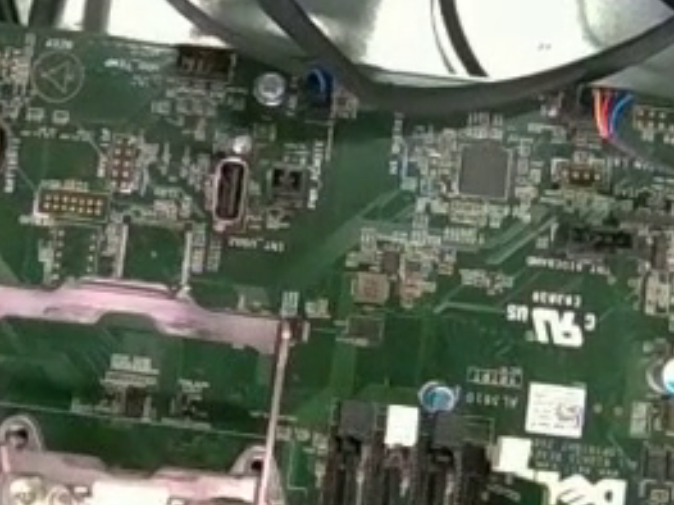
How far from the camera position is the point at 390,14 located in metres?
0.258

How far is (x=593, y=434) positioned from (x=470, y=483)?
0.032 metres

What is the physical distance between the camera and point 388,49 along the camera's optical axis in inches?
10.10

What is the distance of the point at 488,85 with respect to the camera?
237 mm

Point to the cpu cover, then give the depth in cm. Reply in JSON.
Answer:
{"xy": [134, 301], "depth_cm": 23.2}

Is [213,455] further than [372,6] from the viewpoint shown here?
No

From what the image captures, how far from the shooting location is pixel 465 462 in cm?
22.9

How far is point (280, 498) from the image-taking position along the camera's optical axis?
229 mm

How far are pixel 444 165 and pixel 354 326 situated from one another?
0.142 ft

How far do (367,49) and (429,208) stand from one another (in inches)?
1.77

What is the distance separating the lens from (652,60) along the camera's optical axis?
0.261 meters

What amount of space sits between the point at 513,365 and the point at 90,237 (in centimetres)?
10.2

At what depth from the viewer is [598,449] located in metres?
0.239

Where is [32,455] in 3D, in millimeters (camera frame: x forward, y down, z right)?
(215, 44, -67)

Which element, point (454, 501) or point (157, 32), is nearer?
point (454, 501)

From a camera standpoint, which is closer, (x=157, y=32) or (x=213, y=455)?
(x=213, y=455)

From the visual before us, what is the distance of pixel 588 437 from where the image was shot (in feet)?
0.784

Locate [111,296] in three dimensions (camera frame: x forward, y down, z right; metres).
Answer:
(0.231, 0.010, -0.052)
